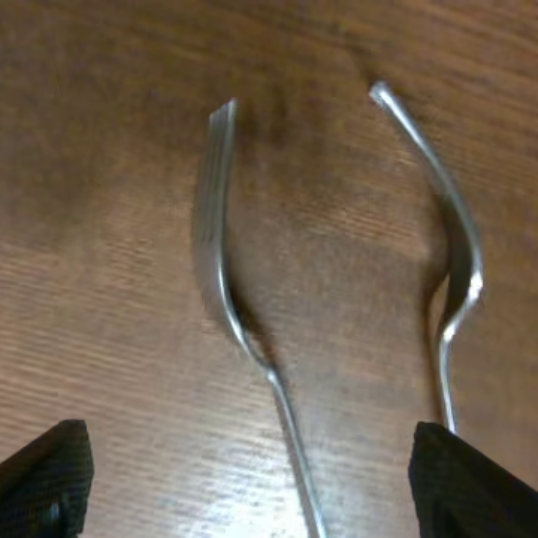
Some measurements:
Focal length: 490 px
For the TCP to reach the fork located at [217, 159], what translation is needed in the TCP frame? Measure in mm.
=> Left 8 millimetres, up 42 millimetres, forward 66 millimetres
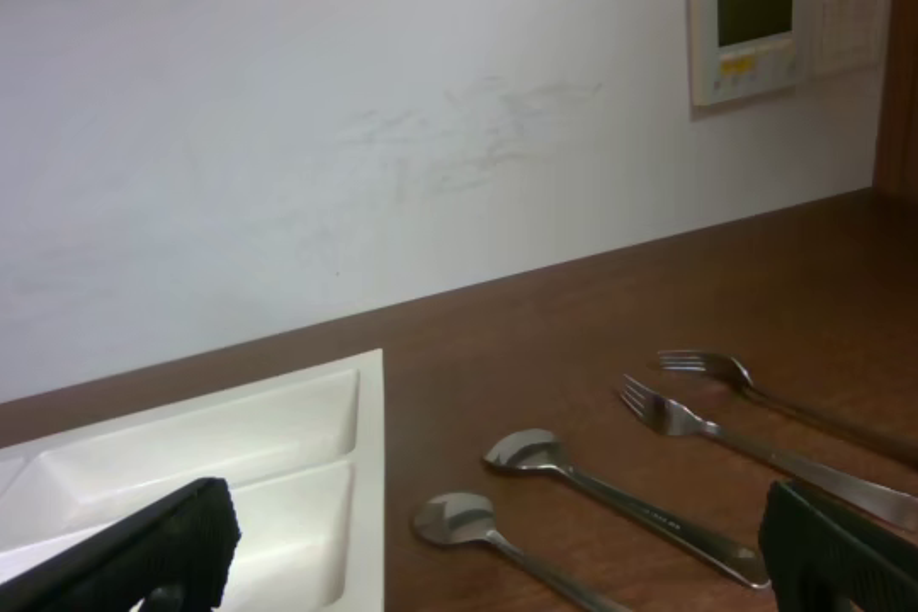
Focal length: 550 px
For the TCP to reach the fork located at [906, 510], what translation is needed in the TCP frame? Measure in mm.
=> Right 209 millimetres, down 138 millimetres, forward 137 millimetres
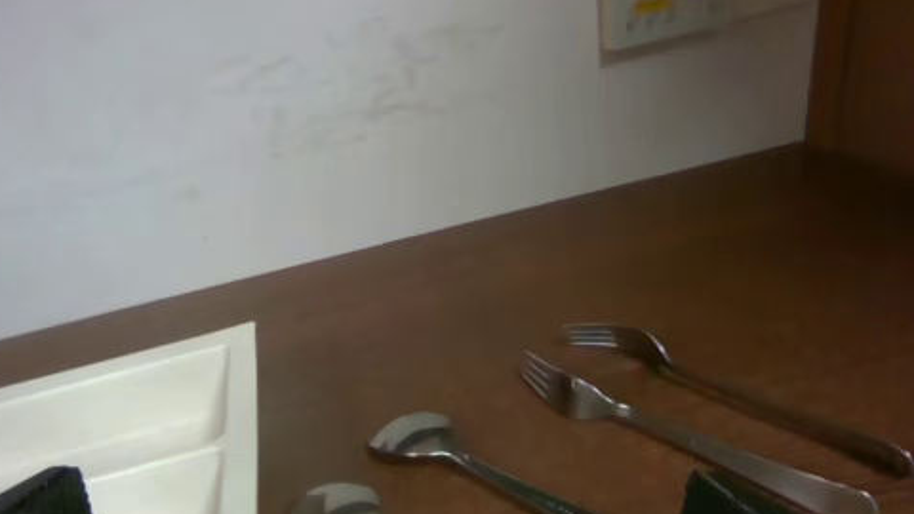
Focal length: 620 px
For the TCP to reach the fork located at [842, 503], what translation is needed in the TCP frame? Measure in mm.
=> Right 209 millimetres, down 138 millimetres, forward 137 millimetres
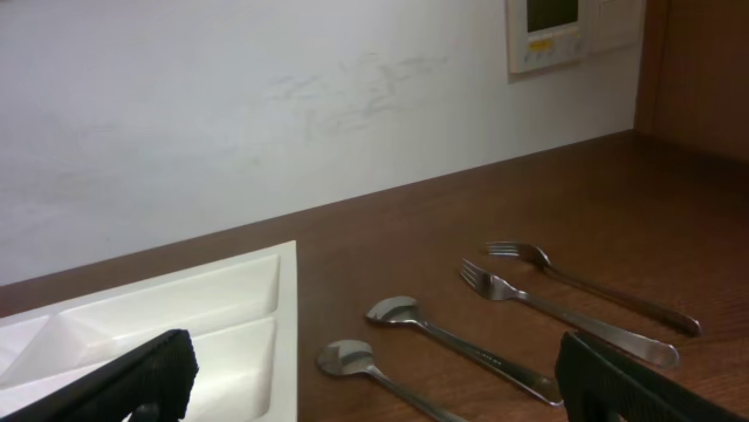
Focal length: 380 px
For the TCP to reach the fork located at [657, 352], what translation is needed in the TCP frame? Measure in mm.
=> Right 209 millimetres, down 138 millimetres, forward 137 millimetres
